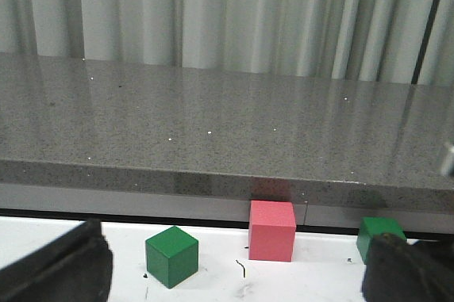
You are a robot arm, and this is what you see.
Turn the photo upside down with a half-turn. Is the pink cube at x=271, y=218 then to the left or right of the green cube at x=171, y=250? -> Left.
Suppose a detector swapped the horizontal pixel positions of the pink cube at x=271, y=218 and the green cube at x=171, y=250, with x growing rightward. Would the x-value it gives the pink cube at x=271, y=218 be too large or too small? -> Too small.
